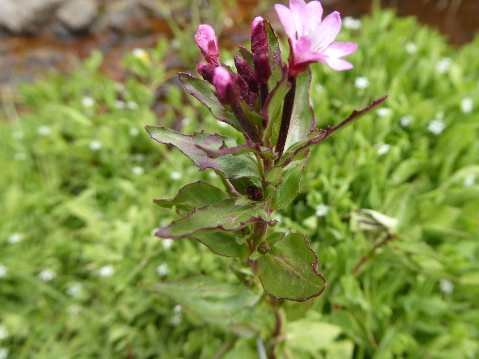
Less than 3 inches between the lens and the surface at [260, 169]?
No

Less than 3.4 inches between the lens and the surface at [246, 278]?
No

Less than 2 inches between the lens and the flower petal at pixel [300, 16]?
No

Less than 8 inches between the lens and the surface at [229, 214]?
Yes

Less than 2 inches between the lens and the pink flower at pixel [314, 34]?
No

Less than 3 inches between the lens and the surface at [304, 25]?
No

